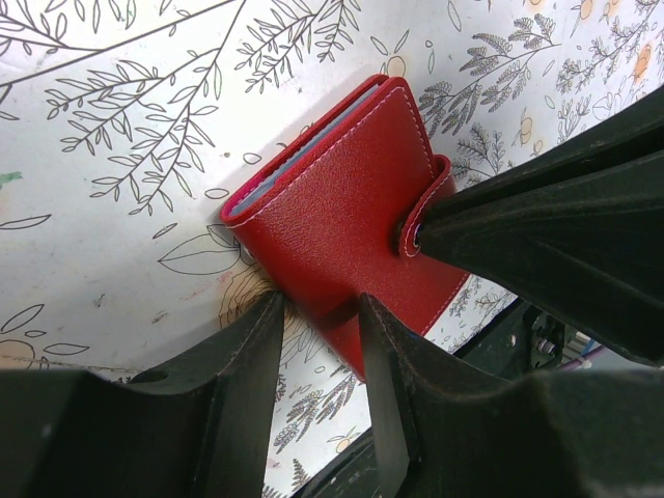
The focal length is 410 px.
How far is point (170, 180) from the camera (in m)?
0.12
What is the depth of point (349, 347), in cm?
16.1
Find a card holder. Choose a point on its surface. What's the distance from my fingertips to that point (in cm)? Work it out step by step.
Where the fingertips would meet: pixel (319, 302), depth: about 14.9 cm
Card holder: pixel (328, 217), depth: about 13.1 cm
Forward = object depth - fingertip depth = 13.1 - 14.9 = -1.8 cm
Right of the fingertips: about 0.3 cm
Down from the fingertips: about -2.9 cm
Straight-line distance = sqrt(forward^2 + right^2 + down^2) = sqrt((-1.8)^2 + 0.3^2 + (-2.9)^2) = 3.4 cm
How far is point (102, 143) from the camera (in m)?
0.10
